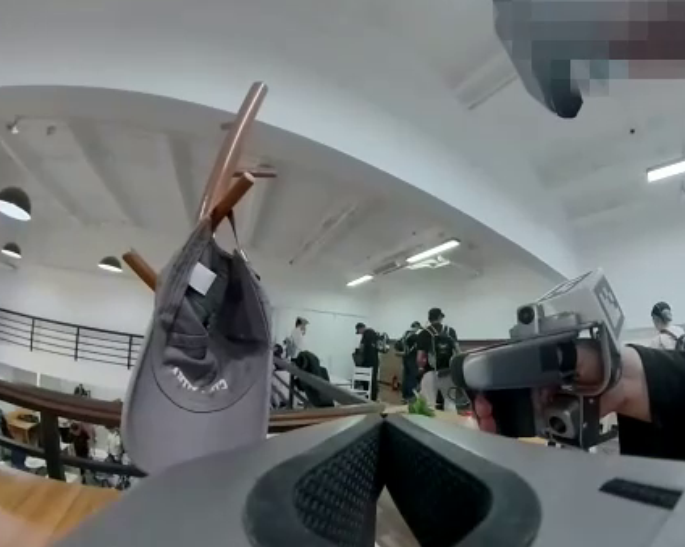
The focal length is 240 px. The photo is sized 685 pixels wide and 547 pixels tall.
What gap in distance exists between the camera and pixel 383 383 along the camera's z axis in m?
4.593

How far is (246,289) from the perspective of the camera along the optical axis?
0.297m

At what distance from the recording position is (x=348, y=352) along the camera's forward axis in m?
5.394

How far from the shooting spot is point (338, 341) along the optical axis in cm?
537.1

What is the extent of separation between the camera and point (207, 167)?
2546 mm

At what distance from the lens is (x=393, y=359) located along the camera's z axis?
4.477m

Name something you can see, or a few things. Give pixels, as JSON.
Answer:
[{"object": "wooden coat stand", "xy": [238, 147]}, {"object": "grey cap", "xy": [197, 349]}]

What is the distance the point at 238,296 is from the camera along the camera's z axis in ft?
0.976
